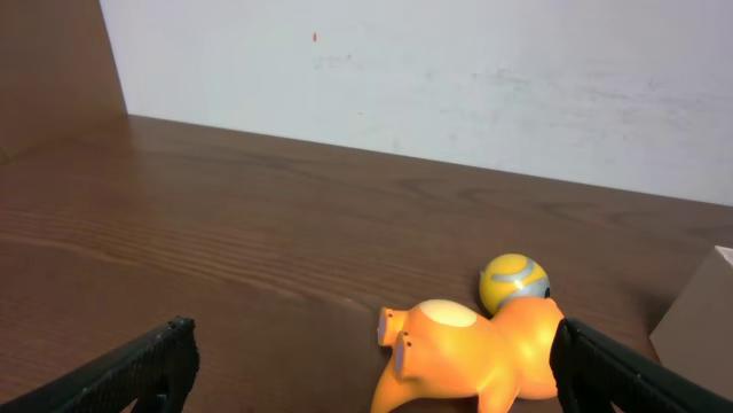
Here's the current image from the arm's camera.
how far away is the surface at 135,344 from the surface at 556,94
57.8 cm

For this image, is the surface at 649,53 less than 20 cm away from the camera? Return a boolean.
false

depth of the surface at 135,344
7.8 cm

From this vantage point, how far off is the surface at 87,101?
57.5 cm

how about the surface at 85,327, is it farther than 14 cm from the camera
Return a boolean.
true

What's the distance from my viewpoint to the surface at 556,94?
52.5 cm

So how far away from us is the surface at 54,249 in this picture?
35.3 cm

